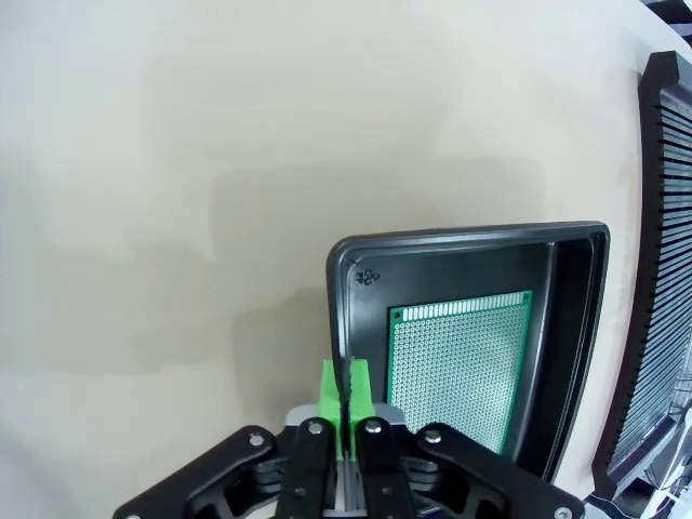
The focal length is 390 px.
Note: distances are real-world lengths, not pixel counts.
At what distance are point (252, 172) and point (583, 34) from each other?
262 mm

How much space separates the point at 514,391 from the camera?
193 mm

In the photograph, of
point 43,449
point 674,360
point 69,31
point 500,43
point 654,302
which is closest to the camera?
point 69,31

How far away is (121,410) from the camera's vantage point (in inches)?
5.85

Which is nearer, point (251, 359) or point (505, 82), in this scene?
point (251, 359)

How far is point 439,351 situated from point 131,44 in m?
0.192

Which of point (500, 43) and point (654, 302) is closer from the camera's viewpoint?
point (500, 43)

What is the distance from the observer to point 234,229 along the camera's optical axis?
0.155 m

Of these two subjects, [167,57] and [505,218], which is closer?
[167,57]

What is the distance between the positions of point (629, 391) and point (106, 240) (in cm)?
44.8

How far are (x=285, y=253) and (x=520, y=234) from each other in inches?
3.85

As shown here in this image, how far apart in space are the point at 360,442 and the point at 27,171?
161 millimetres

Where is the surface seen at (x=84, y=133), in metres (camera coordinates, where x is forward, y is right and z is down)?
(0.123, -0.103, -0.052)

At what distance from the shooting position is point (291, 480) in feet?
0.302

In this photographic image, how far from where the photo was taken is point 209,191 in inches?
5.84

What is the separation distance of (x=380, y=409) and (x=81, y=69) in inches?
6.92

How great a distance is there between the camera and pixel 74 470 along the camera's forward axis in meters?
0.142

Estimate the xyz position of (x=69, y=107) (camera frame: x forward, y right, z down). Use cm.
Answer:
(11.8, -11.0, -6.2)

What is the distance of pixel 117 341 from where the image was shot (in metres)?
0.144

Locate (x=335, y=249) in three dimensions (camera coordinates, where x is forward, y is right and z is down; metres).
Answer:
(0.125, -0.003, -0.005)

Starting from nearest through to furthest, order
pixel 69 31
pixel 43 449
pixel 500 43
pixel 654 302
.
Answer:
pixel 69 31 < pixel 43 449 < pixel 500 43 < pixel 654 302

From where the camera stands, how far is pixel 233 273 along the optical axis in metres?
0.159

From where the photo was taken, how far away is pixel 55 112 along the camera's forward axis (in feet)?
0.380
